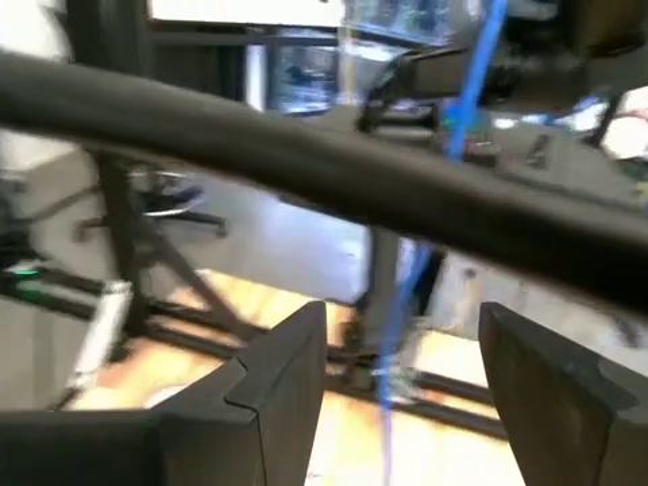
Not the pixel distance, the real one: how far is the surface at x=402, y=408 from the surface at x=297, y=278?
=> 144.9 centimeters
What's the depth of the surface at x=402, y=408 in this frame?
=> 62.6 centimeters
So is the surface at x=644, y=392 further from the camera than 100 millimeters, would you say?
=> no
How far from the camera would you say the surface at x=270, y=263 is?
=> 212.8 centimeters
